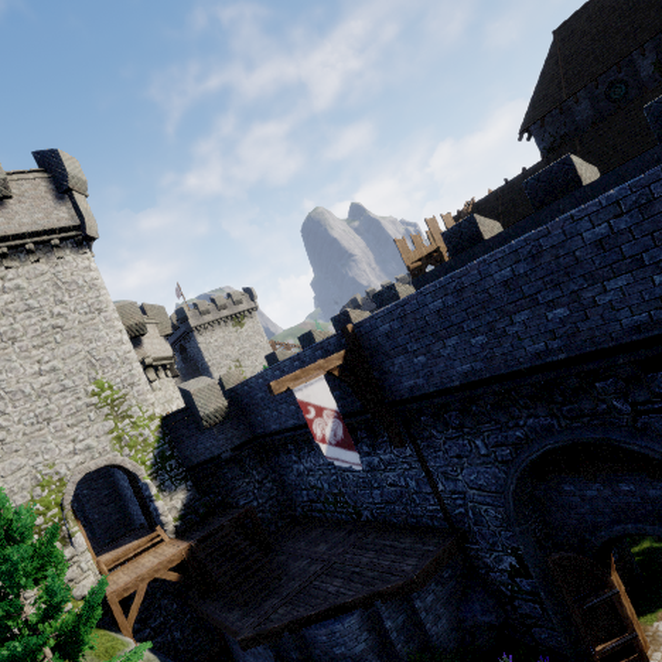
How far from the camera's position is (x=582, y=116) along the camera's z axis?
33.2m

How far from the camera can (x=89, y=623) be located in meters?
10.6

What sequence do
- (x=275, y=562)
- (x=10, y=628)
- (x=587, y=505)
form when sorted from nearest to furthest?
(x=10, y=628) → (x=587, y=505) → (x=275, y=562)

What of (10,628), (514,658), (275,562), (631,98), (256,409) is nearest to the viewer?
(10,628)

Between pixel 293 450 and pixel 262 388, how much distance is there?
125 inches

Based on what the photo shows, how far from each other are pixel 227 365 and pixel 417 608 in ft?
157

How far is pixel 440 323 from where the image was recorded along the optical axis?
1146 cm

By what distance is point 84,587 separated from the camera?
15.8m

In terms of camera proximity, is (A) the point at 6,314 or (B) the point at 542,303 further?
(A) the point at 6,314

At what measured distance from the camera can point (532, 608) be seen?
12.5 m

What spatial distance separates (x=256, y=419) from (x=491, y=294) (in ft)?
42.3

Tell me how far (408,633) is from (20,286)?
19212 mm

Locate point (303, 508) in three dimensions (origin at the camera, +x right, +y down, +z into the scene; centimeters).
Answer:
(-129, 832, 2037)

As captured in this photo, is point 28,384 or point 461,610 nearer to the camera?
point 461,610

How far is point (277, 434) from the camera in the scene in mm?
19357

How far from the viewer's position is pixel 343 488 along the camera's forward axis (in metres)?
17.5

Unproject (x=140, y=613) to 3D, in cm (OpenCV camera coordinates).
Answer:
(-737, 1098, 1628)

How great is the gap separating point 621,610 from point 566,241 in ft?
31.2

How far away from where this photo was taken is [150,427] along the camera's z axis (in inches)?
764

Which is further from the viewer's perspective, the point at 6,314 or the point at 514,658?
the point at 6,314

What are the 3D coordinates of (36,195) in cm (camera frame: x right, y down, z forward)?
(-1279, -577, 1936)

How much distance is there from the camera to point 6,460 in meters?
16.1

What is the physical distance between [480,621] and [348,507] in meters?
6.17
